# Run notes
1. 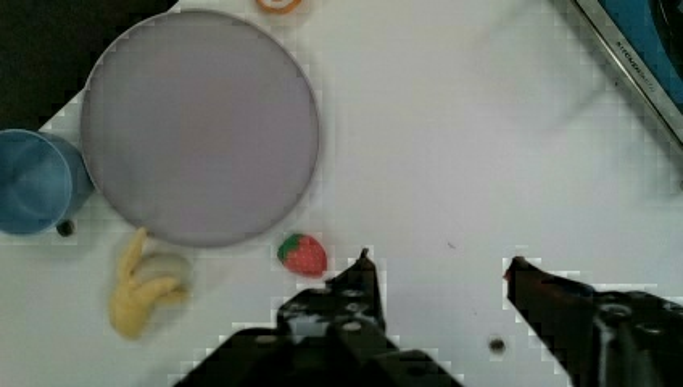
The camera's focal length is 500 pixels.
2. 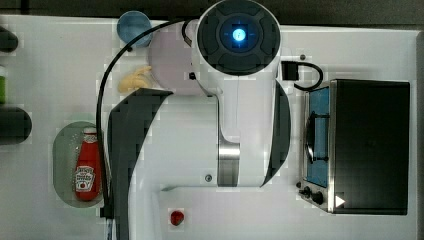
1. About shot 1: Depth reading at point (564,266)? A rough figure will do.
53 cm
